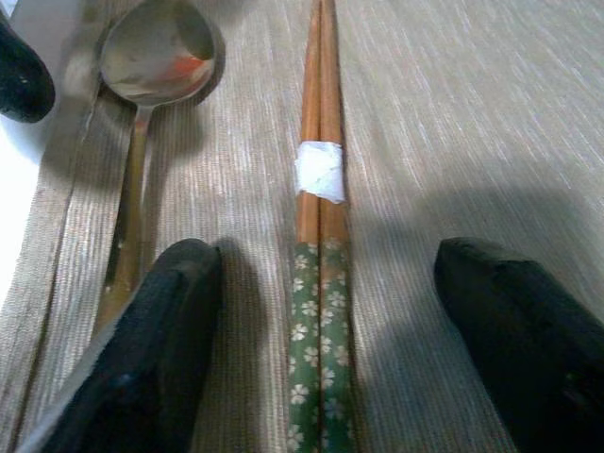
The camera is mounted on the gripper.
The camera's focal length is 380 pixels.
please estimate depth for the spoon near (151, 85)
Use mm.
I'd say 128 millimeters.
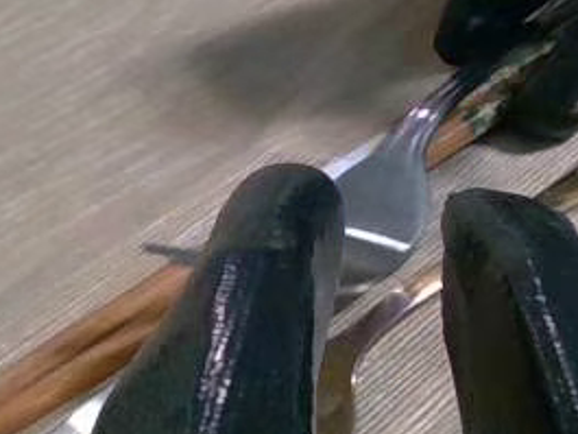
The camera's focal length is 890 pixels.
please estimate depth for the point at (169, 334)
Use mm.
I'd say 73 millimeters.
